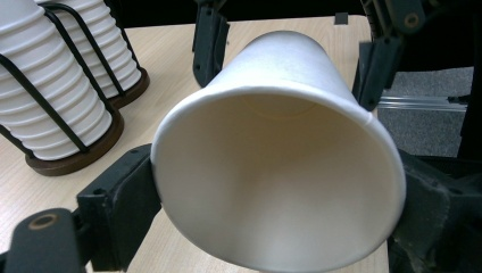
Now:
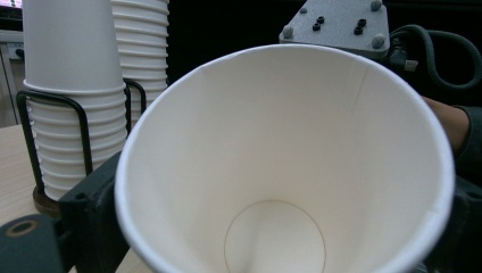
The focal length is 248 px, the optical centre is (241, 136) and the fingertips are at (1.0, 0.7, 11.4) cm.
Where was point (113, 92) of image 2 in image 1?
[29, 22]
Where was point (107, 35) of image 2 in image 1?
out of view
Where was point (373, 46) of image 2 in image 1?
out of view
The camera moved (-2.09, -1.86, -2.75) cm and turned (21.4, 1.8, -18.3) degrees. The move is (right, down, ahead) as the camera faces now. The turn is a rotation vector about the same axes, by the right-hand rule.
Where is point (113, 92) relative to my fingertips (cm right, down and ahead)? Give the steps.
In image 1: (29, 22)
Lens distortion: small
With the camera's turn undone = (29, 22) rotated by (-21.4, -1.8, 18.3) degrees = (73, 66)
Shift in x = 73 − 113 = -40 px
Pixels from centre = 73 − 241 = -168 px
Depth = (focal length × move right − pixels from centre × move ahead) / shift = (248 × (-2.09) − (-168) × (-2.75)) / (-40) = (-518.32 − 462) / (-40) = -980.32 / (-40) = 24.5 cm
Right of the camera ≈ -12.8 cm
Down from the camera ≈ -4.4 cm
Offset = (right, down, depth) − fingertips = (-12.8, -4.4, 24.5) − (1.0, 0.7, 11.4) = (-13.8, -5.1, 13.1) cm
Between the fingers? no
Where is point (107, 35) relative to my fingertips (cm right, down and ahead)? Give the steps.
In image 1: out of view, so can't triangulate
Estimated depth ≈ 23.3 cm
Right of the camera ≈ -12.7 cm
Down from the camera ≈ -9.6 cm
Offset = (right, down, depth) − fingertips = (-12.7, -9.6, 23.3) − (1.0, 0.7, 11.4) = (-13.7, -10.3, 11.9) cm
Between the fingers? no
